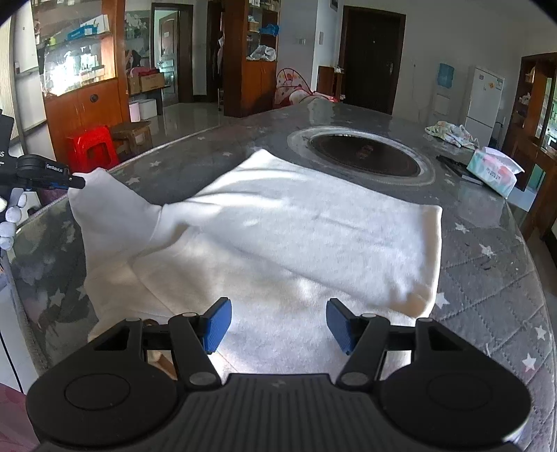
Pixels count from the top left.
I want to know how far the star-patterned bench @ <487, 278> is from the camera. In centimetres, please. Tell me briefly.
Roughly 22.4 cm from the viewpoint.
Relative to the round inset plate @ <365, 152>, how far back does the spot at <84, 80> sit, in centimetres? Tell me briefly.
Approximately 80.1 cm.
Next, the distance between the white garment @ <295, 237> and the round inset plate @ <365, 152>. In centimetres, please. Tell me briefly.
33.5 cm
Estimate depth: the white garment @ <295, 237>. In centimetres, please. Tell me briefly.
Roughly 25.4 cm.
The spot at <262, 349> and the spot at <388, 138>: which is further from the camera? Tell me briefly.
That would be the spot at <388, 138>.
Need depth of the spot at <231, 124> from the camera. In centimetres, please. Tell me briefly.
Maybe 58.8 cm.
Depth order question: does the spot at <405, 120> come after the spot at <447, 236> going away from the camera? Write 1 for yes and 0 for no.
1
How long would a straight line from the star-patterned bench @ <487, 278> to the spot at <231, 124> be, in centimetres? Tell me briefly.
About 60.7 cm.
